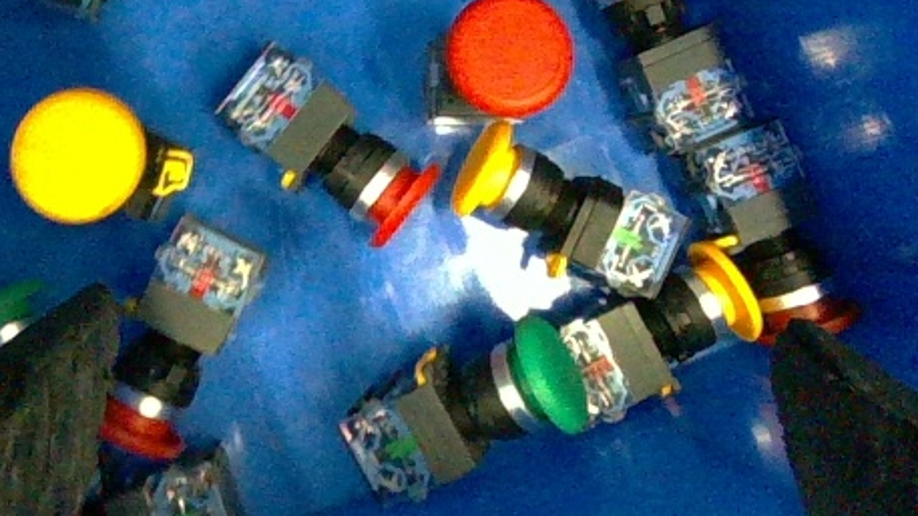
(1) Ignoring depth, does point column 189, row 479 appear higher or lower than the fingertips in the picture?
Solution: Point column 189, row 479 is lower in the picture.
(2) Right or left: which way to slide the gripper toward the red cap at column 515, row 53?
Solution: Confirmed: right.
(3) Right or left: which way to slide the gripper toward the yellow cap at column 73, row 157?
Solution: Confirmed: left.
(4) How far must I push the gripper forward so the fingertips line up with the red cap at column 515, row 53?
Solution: 14.2 centimetres.
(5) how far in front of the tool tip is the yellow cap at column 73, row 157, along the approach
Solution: About 12.1 centimetres.
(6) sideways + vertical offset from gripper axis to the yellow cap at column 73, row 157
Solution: Shift 9.4 centimetres left and 4.8 centimetres down.
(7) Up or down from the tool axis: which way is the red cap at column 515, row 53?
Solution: It's down.
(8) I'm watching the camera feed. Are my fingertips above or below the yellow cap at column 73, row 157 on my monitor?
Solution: In the picture, the fingertips are below the yellow cap at column 73, row 157.
